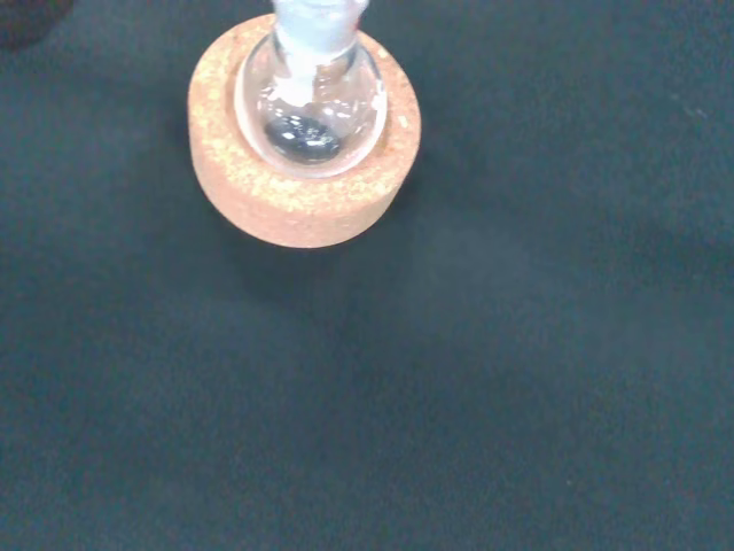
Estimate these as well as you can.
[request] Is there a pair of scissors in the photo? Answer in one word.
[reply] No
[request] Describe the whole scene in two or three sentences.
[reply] A clear, round-bottomed glass flask sits in a round cork ring near the top of the view, with its neck running up to the edge of the photo. The surface beneath is dark blue-green and mostly empty. Part of a dark object shows in the top left corner.
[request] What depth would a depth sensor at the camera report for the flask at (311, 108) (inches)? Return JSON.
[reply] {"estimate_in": 8.6}
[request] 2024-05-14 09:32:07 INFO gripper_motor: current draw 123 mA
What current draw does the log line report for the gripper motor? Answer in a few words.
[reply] 123 mA
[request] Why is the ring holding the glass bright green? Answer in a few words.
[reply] It isn't green; it's tan.
